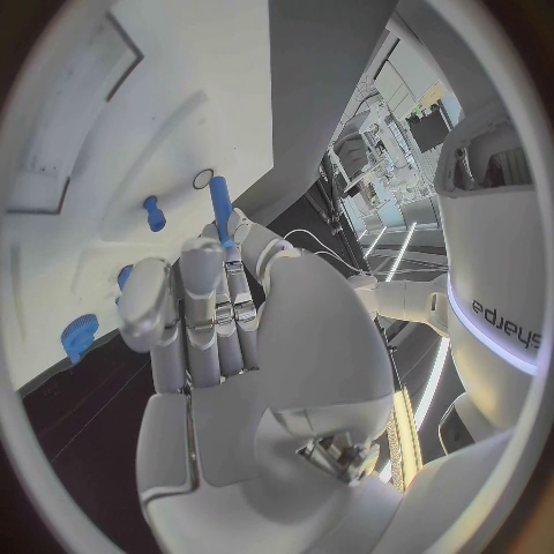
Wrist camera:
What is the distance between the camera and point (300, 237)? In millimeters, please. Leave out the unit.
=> 644
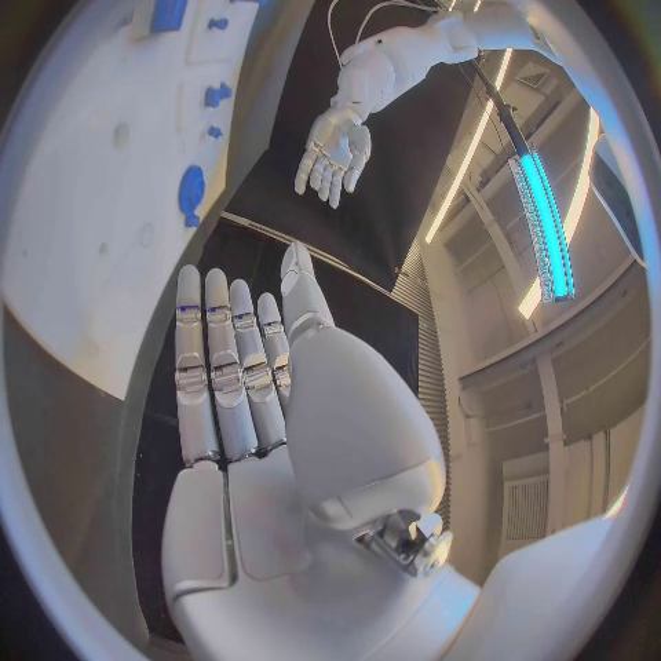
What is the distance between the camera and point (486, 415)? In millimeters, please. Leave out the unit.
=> 1428
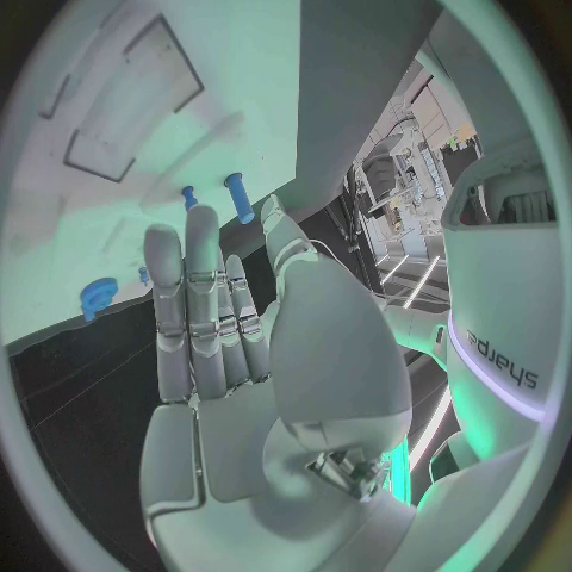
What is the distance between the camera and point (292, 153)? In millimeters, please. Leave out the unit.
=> 181
